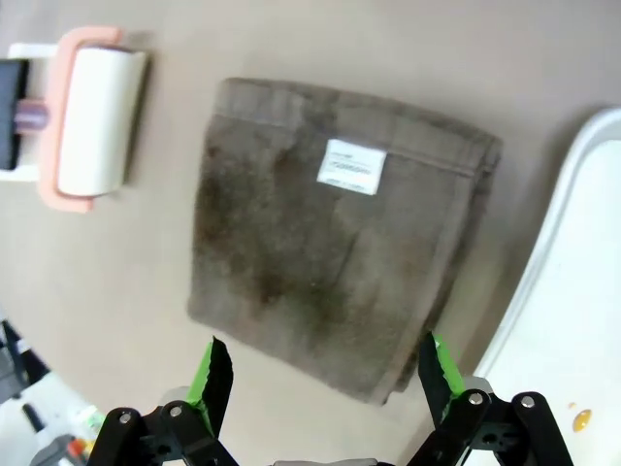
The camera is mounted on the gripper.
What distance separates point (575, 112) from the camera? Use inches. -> That's 5.6 in.
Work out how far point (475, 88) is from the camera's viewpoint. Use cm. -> About 16.0 cm from the camera.
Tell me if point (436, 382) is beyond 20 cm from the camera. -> no
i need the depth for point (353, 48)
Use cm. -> That's 17.8 cm.
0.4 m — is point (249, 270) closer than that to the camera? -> yes
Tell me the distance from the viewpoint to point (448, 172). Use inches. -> Maybe 6.3 in.
